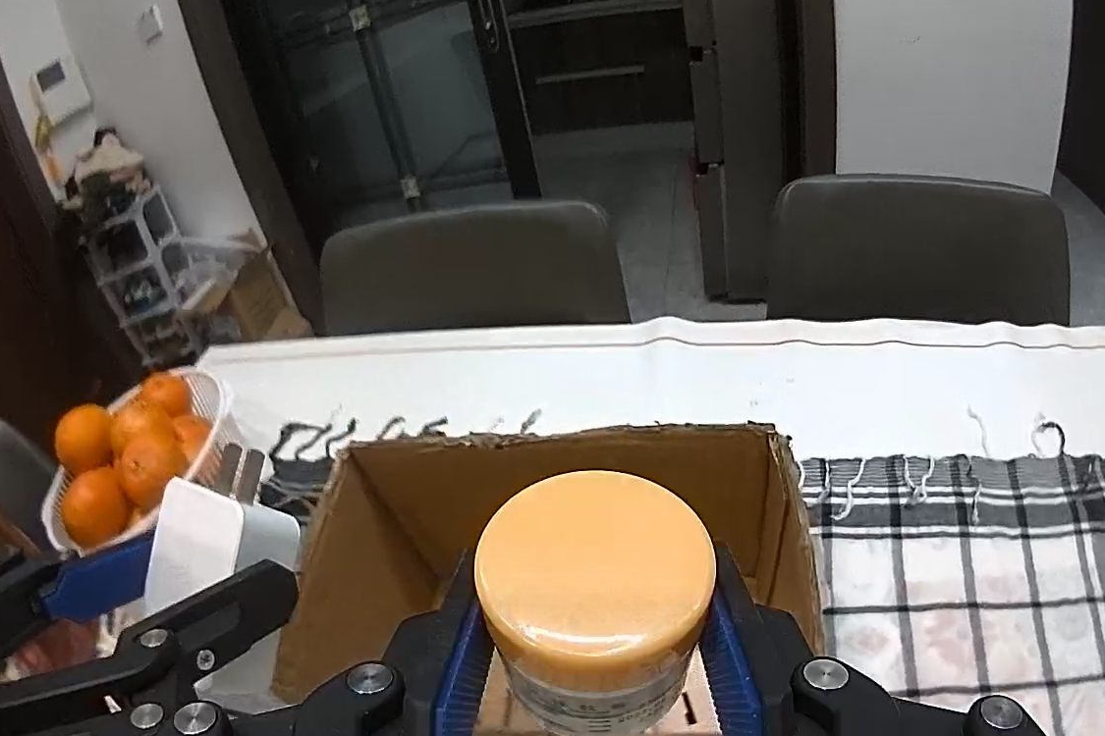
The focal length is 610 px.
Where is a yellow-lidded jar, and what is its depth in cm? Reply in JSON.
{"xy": [596, 564], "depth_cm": 9.8}
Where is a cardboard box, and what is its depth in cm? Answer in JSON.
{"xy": [400, 507], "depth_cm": 34.9}
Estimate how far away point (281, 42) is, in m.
1.249
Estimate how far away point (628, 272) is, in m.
2.042
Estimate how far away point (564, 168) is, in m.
2.867
